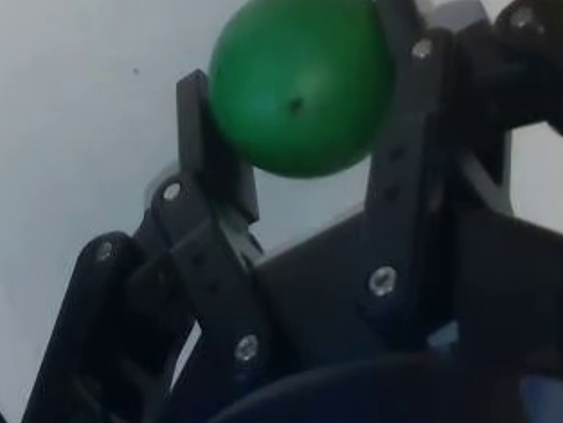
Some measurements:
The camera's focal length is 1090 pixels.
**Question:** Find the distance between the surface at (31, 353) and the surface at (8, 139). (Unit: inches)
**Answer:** around 5.9 inches

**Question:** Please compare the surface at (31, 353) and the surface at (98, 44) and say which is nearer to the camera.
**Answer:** the surface at (98, 44)

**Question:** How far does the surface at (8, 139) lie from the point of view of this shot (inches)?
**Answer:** around 19.5 inches

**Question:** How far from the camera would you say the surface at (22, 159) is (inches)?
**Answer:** around 19.8 inches

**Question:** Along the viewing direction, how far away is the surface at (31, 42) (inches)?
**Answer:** around 18.1 inches

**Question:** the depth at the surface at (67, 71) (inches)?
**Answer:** around 18.3 inches

